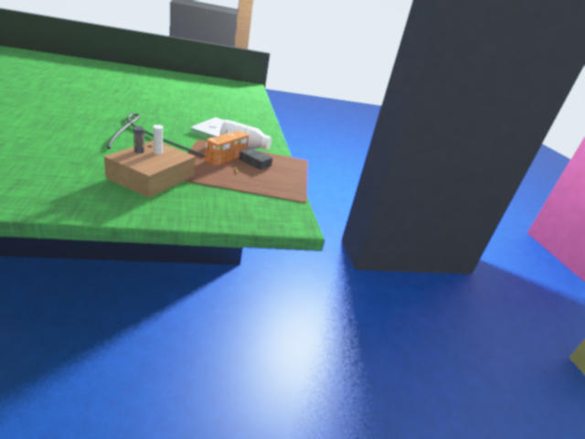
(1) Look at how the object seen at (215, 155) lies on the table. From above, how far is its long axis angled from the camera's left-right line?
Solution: 58 degrees
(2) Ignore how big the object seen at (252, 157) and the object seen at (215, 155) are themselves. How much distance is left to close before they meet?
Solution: 0.3 inches
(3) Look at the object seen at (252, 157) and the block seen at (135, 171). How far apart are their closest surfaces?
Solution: 5.3 inches
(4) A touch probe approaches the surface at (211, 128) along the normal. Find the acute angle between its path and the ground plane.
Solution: 90 degrees
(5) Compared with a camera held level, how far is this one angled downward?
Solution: 31 degrees
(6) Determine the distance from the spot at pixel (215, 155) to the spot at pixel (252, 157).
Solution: 3.2 inches
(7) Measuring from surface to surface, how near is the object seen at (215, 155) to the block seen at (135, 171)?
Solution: 2.7 inches
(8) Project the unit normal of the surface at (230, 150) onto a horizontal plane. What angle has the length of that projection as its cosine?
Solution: 0 degrees
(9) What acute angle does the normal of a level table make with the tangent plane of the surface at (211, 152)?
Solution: 0 degrees
